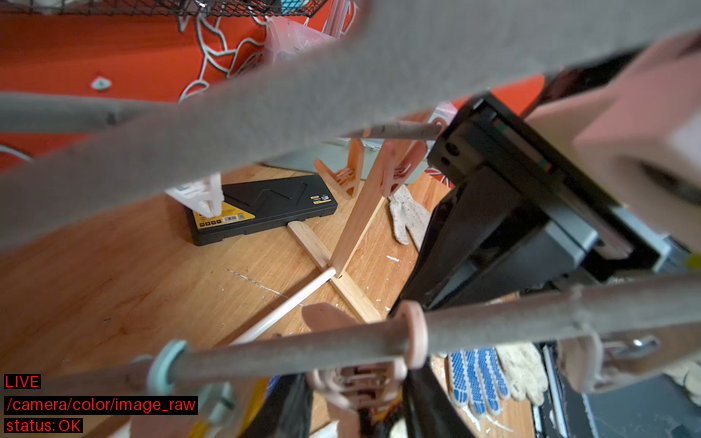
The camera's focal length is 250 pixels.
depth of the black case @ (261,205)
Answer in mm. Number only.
417
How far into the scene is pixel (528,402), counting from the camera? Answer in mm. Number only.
404
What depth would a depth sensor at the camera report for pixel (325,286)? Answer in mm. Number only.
396
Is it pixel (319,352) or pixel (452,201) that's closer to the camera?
pixel (319,352)
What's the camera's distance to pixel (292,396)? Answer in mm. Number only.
67
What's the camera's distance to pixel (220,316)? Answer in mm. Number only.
313
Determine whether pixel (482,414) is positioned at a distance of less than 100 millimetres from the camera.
no
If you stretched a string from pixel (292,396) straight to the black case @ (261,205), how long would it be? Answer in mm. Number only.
381
